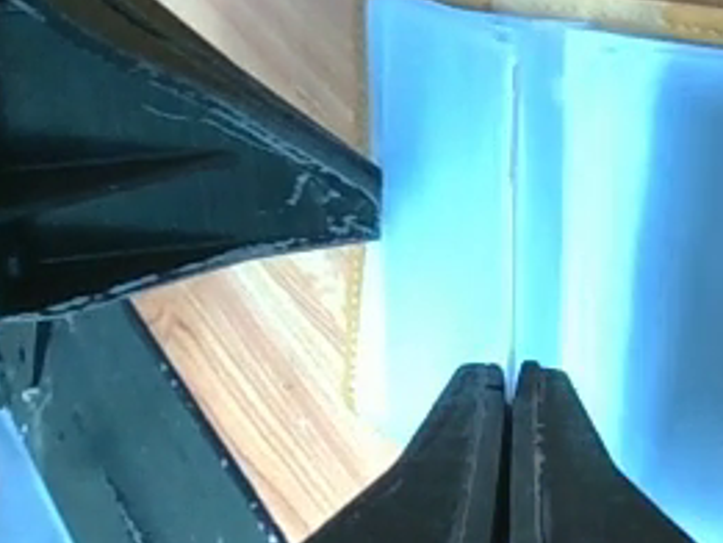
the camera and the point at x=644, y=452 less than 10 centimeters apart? No.
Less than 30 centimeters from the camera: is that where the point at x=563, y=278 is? Yes.
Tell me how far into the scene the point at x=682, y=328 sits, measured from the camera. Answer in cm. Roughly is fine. Its depth is about 18 centimeters.
